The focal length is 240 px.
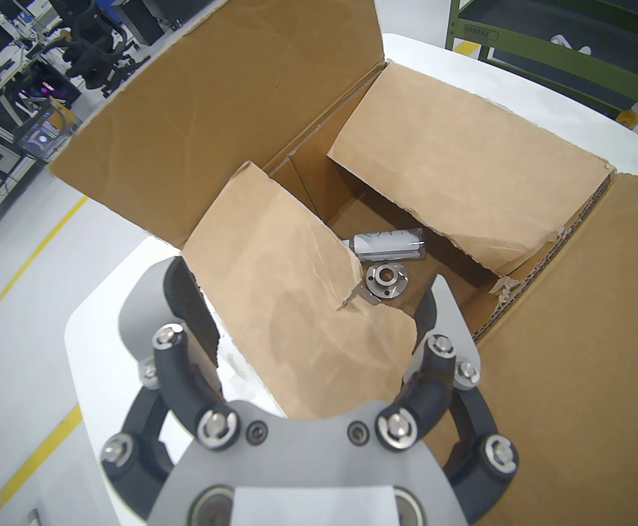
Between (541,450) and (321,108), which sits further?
(321,108)

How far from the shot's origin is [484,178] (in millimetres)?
196

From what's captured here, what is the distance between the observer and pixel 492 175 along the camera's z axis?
0.192 m

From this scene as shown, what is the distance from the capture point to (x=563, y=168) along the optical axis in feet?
0.541

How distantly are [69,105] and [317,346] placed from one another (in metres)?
4.297

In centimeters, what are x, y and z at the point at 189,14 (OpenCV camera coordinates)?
(-138.4, -286.8, 246.5)

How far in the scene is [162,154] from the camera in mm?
189

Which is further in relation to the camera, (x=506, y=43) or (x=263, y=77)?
(x=506, y=43)

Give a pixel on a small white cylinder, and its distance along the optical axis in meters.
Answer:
(387,245), 0.313 meters

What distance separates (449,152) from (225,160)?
209 mm

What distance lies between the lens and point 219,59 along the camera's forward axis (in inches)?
6.88

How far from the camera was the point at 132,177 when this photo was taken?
185mm

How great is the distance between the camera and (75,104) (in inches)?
101.20

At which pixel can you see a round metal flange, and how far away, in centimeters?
(385, 279), 33.2 centimeters

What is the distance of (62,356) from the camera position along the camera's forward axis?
1.300 meters

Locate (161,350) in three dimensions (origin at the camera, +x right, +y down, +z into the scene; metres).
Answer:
(-0.049, 0.028, 0.076)

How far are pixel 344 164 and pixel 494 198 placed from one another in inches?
6.02

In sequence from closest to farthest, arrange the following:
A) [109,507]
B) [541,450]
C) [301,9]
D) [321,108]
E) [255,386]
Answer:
1. [541,450]
2. [301,9]
3. [321,108]
4. [255,386]
5. [109,507]

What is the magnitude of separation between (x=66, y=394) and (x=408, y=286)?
1.865 metres
